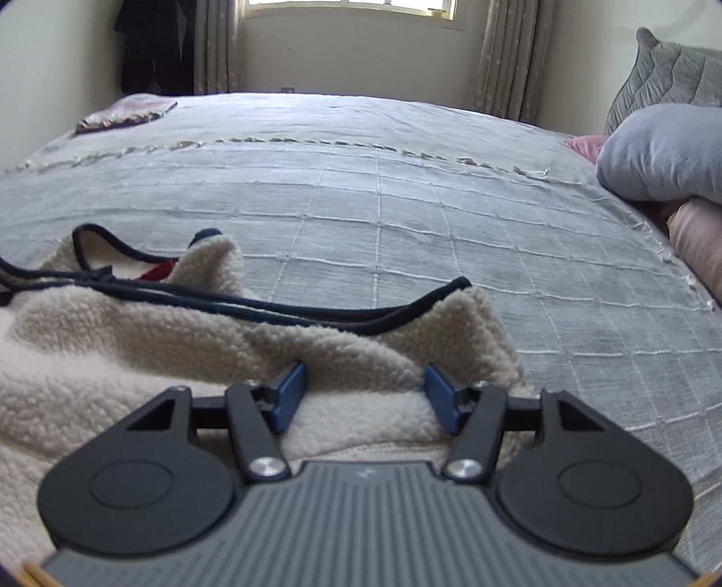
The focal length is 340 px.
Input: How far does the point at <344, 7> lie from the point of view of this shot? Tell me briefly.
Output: Around 148.3 cm.
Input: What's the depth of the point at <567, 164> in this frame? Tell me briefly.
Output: Estimated at 64.4 cm.
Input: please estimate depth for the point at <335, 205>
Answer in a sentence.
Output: It's 32.7 cm away.
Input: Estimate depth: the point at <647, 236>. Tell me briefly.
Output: Looks like 38.8 cm.
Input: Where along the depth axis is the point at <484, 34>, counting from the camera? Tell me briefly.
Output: Approximately 150.4 cm.
